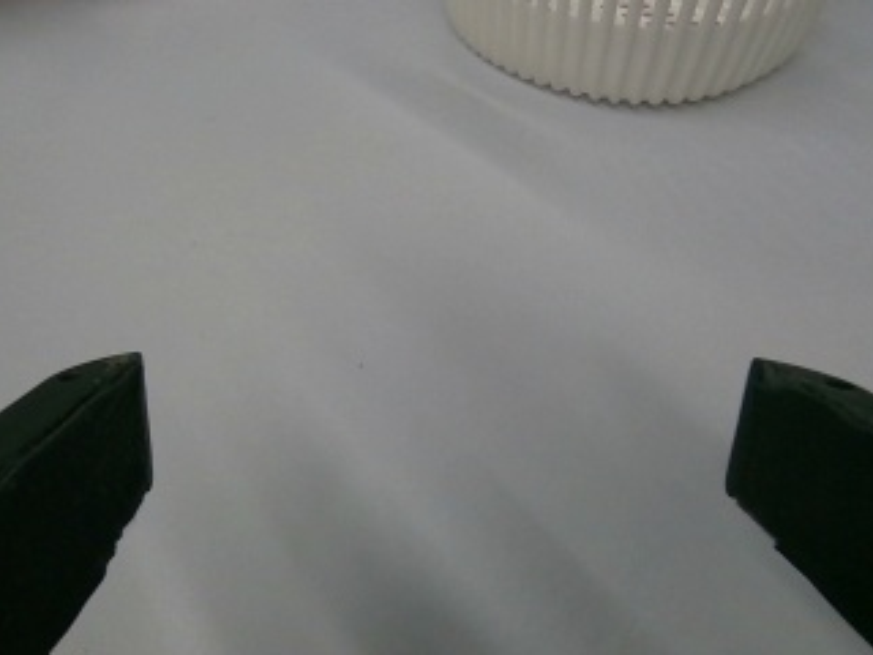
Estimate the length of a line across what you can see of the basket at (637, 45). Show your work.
Physical size ≈ 11.4 cm
Opposite edges: (478, 53), (795, 53)
Apparent size = 795 - 478 = 317 px
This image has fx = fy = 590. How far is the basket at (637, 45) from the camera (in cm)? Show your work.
Distance from the camera = focal length × physical size / apparent size = 590 × 11.4 / 317 = 21.2 cm
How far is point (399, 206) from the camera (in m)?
0.203
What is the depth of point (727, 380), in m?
0.151
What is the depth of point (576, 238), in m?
0.185
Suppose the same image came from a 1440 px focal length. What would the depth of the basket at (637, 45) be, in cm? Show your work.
Distance from the camera = focal length × physical size / apparent size = 1440 × 11.4 / 317 = 51.8 cm
